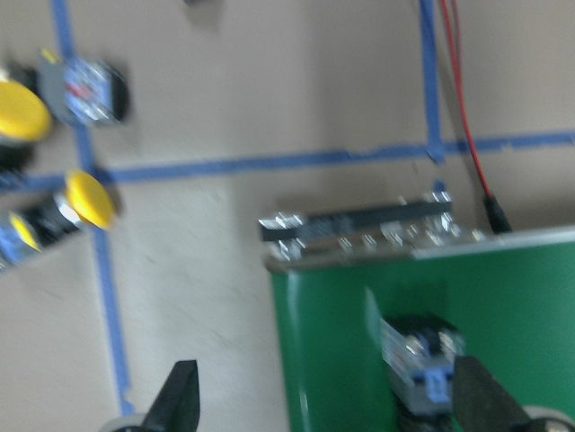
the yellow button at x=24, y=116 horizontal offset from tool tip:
left 16 cm
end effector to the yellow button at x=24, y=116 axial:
8 cm
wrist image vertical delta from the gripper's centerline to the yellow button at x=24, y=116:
up 10 cm
